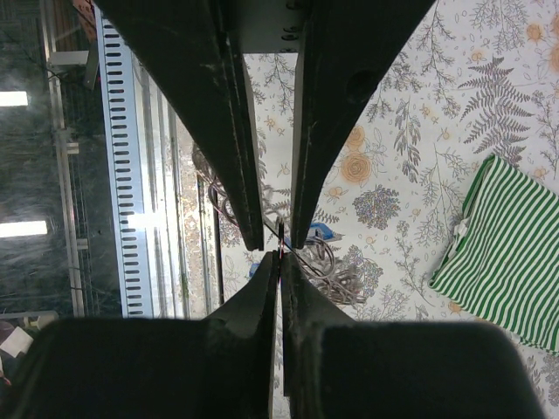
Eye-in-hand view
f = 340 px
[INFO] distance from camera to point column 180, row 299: 45.4 centimetres.
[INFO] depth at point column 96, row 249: 44.1 centimetres.
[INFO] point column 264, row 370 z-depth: 5.2 centimetres.
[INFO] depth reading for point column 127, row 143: 43.0 centimetres.
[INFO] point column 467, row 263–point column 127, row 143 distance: 46.0 centimetres.
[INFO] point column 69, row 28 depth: 41.4 centimetres.
